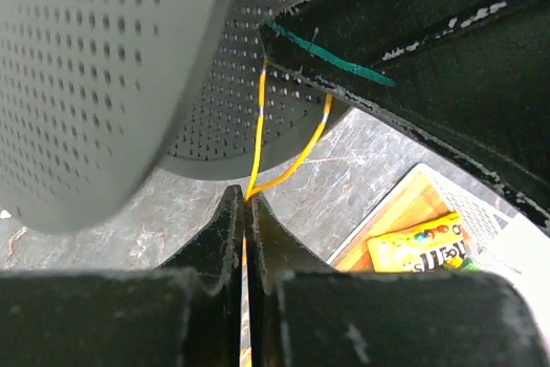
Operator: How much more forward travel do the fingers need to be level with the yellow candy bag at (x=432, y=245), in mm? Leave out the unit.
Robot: 111
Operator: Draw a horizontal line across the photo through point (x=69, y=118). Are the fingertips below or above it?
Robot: below
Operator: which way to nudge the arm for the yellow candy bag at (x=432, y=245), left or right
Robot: right
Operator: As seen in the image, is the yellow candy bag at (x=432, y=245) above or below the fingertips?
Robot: below
